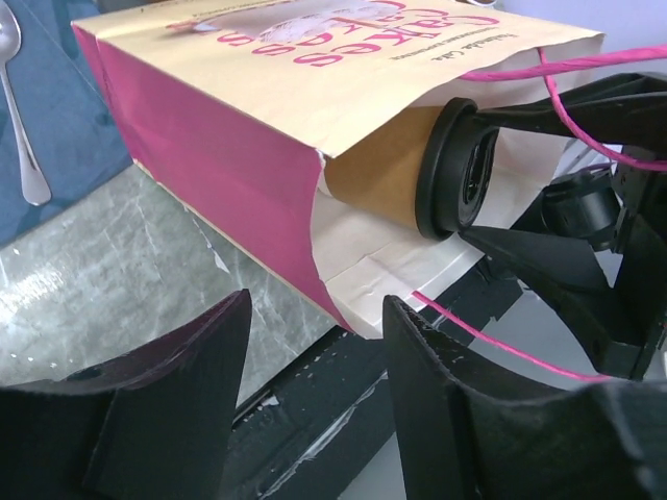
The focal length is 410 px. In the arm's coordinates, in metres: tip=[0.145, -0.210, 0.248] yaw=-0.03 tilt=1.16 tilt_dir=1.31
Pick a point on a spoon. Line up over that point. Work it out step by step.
Spoon: at (35, 190)
Where the gripper would land: (196, 322)
Offset right in the picture ≈ -0.130 m
Offset up in the picture ≈ 0.096 m
Picture right, in the arm's axes = (cos(yaw), sin(yaw)) = (cos(-0.03), sin(-0.03)) = (1.000, -0.030)
Picture up, in the arm's axes = (-sin(yaw), cos(yaw)) = (0.030, 1.000)
Move = offset right × picture right + offset up × picture up = -0.130 × (1.000, -0.030) + 0.096 × (0.030, 1.000) = (-0.127, 0.100) m
Target = tip + move = (0.145, -0.210) + (-0.127, 0.100) = (0.018, -0.110) m
Length of the move = √((-0.127)² + 0.100²) = 0.162 m
Already lined up (within 0.02 m)? 0.162 ≥ 0.02, so no
